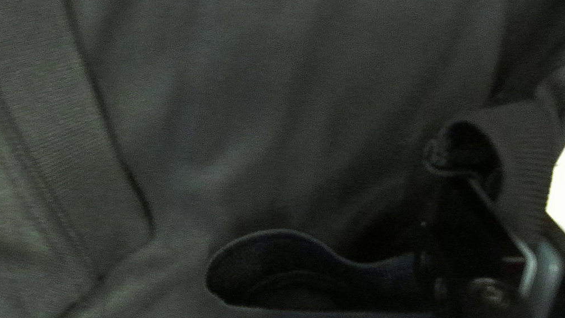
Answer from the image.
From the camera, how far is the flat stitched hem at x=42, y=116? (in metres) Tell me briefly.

The flat stitched hem at x=42, y=116 sits about 0.186 m away.

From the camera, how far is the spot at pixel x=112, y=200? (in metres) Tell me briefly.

The spot at pixel x=112, y=200 sits about 0.205 m away.

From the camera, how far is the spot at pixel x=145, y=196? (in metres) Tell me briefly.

The spot at pixel x=145, y=196 sits about 0.220 m away.

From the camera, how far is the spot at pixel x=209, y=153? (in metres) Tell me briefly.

The spot at pixel x=209, y=153 sits about 0.223 m away.

